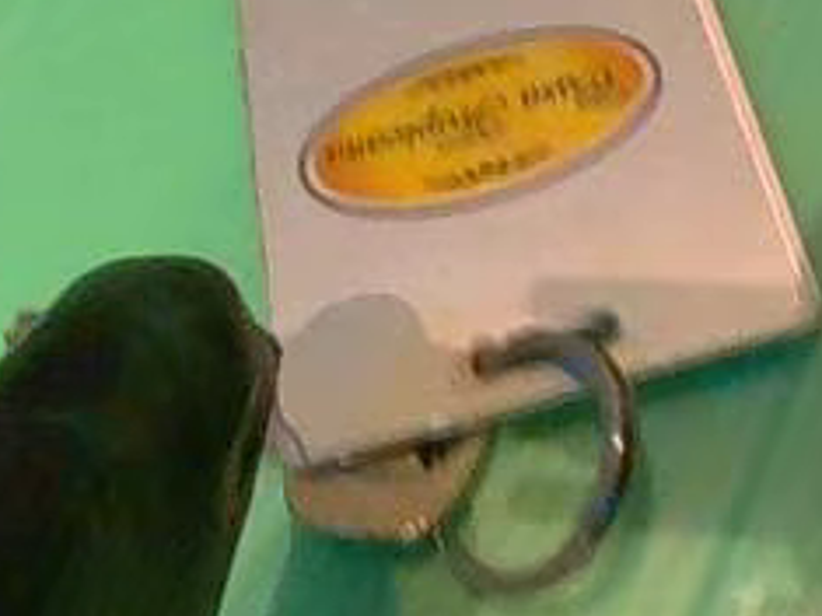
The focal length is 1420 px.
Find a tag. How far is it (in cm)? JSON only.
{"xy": [505, 131], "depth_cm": 13.3}
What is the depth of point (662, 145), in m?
0.129
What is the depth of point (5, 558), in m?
0.065
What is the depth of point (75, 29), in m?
0.156
